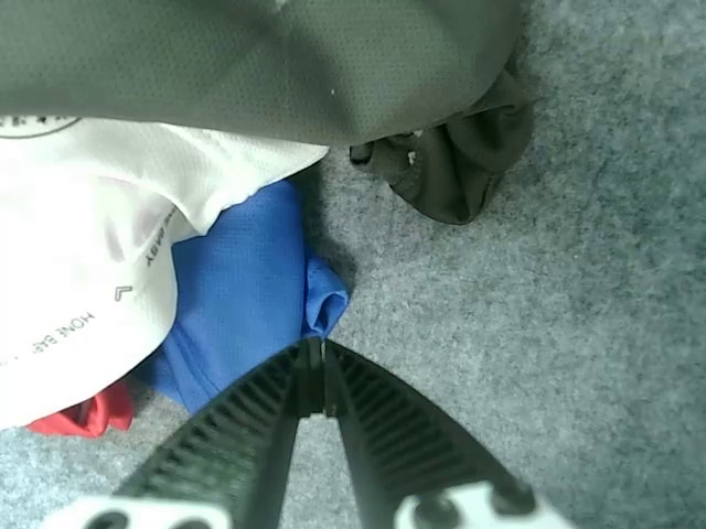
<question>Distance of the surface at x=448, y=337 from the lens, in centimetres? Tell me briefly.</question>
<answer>About 20.3 centimeters.</answer>
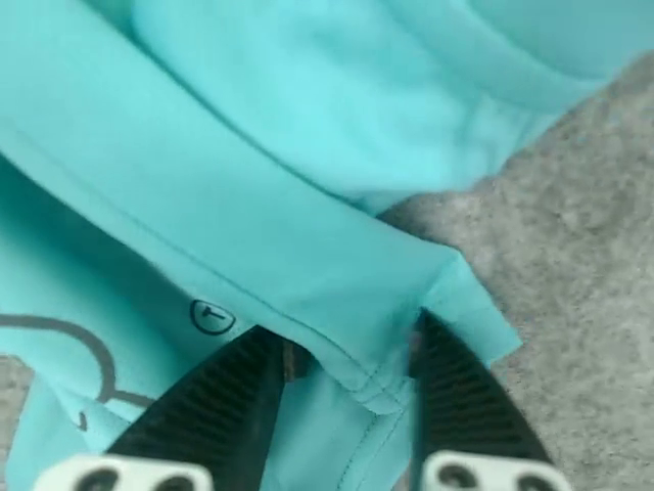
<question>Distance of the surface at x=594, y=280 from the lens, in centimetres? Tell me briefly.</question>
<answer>About 12.3 centimeters.</answer>
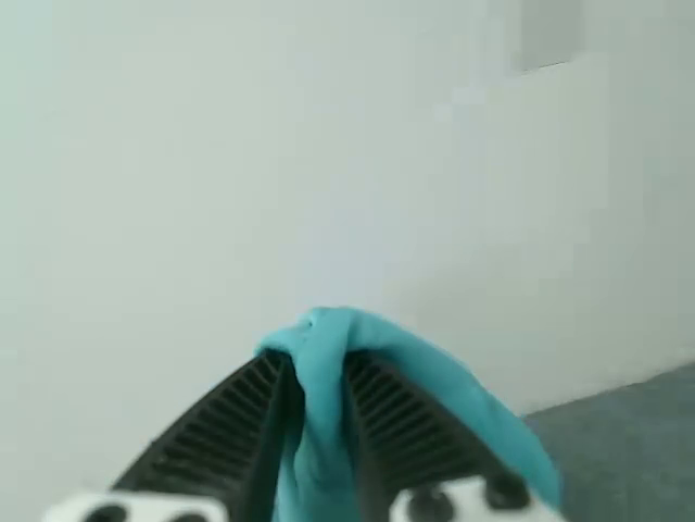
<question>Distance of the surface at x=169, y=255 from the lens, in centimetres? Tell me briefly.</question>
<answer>About 42.8 centimeters.</answer>
